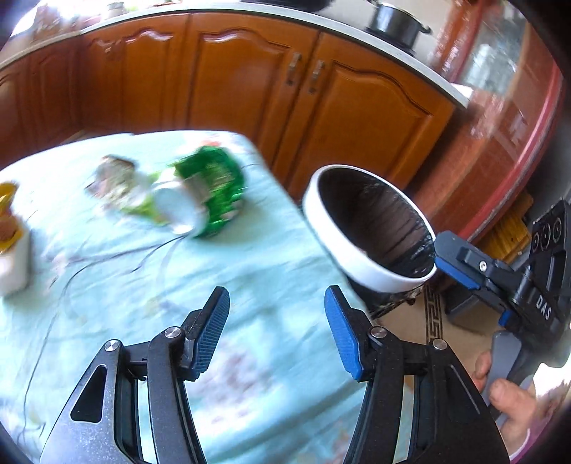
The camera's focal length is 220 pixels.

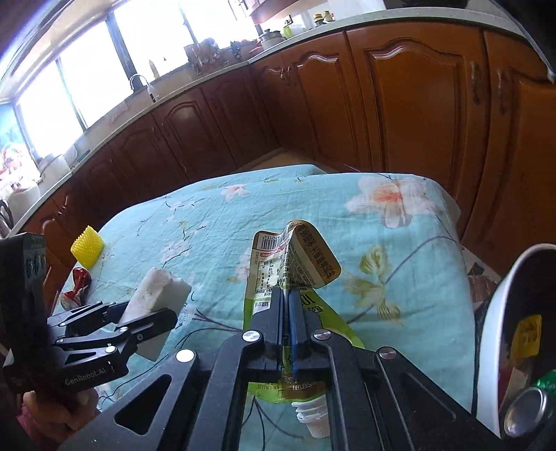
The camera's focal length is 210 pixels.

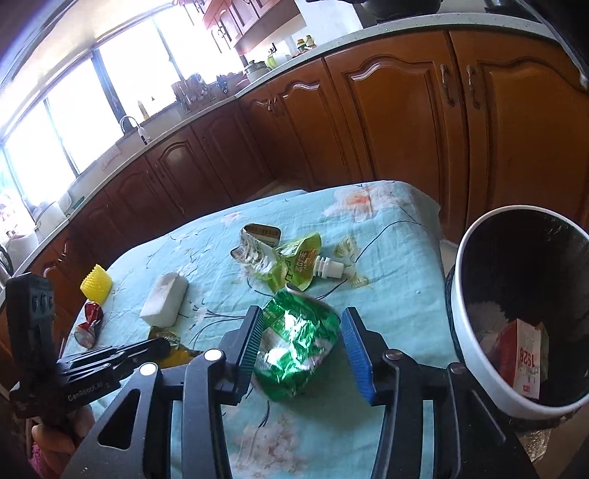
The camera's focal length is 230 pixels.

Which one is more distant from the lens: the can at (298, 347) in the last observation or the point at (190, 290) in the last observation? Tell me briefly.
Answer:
The point at (190, 290) in the last observation is further away.
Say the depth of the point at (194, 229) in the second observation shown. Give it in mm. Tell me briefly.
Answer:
The point at (194, 229) in the second observation shown sits about 299 mm away.
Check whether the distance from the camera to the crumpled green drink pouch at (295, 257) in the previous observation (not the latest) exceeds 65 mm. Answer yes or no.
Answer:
yes
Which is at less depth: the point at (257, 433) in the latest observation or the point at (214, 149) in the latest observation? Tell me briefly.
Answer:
It looks like the point at (257, 433) in the latest observation is nearer.
